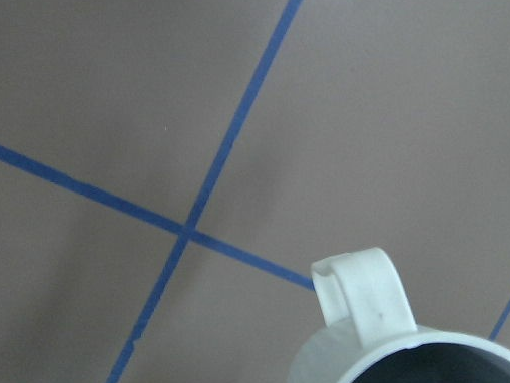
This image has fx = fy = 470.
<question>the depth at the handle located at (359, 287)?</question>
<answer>16.6 centimeters.</answer>
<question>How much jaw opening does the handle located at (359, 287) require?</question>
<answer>3.3 centimeters.</answer>
